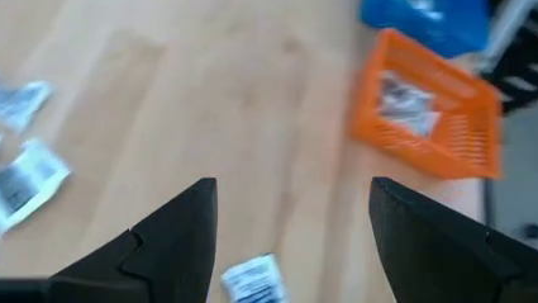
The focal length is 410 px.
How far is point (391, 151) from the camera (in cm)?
40.8
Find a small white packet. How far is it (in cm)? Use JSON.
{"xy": [252, 279], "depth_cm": 31.6}
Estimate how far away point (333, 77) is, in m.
0.436
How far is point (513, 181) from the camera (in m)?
1.714
